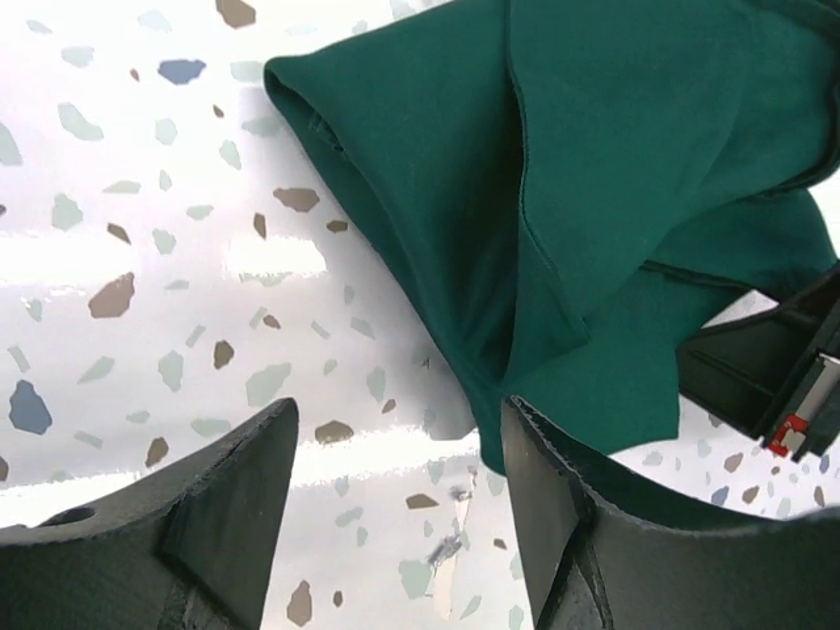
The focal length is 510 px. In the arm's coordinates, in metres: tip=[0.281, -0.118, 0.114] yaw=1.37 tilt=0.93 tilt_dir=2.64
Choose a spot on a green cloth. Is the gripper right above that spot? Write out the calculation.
Green cloth: at (572, 176)
Going straight down, the gripper lands at: (326, 376)
Gap right in the image ≈ 0.092 m
Gap up in the image ≈ 0.089 m
Image right, in the arm's axes = (cos(yaw), sin(yaw)) = (cos(1.37), sin(1.37)) = (0.199, 0.980)
Image up, in the arm's axes = (-sin(yaw), cos(yaw)) = (-0.980, 0.199)
Move = gap right × image right + gap up × image up = 0.092 × (0.199, 0.980) + 0.089 × (-0.980, 0.199) = (-0.069, 0.108) m
Goal = tip + move = (0.281, -0.118) + (-0.069, 0.108) = (0.212, -0.010) m
Length of the move = √((-0.069)² + 0.108²) = 0.128 m
Lined up (within 0.02 m)? 0.128 ≥ 0.02, so no
